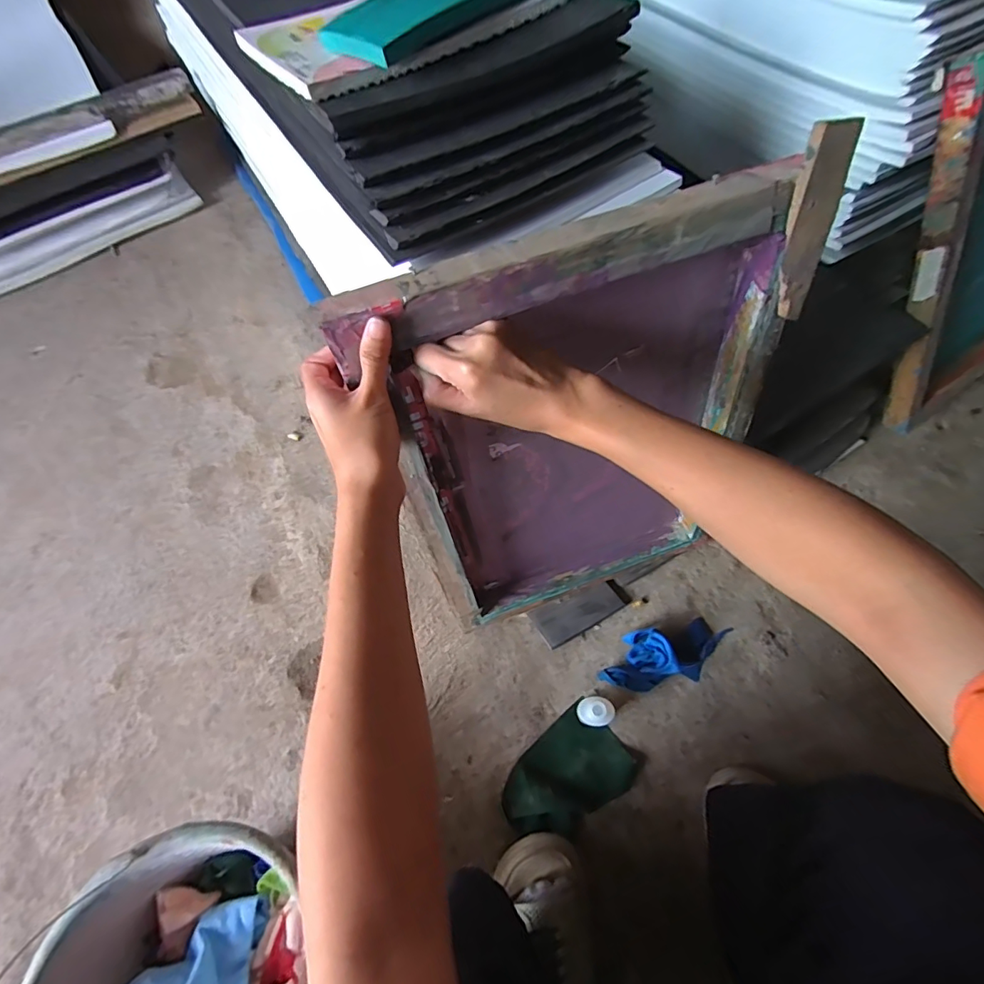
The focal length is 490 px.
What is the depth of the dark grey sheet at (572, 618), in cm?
65.5
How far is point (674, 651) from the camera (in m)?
0.590
